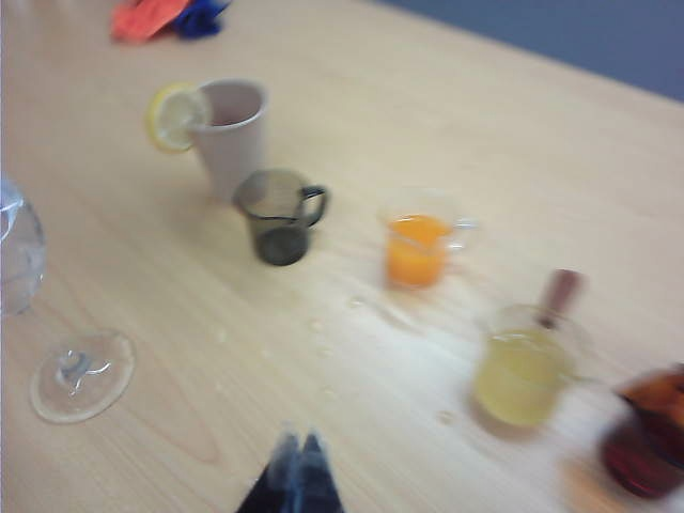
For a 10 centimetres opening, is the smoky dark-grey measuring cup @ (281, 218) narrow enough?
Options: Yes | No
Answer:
Yes
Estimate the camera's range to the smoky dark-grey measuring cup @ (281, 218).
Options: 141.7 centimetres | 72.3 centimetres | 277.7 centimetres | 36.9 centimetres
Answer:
36.9 centimetres
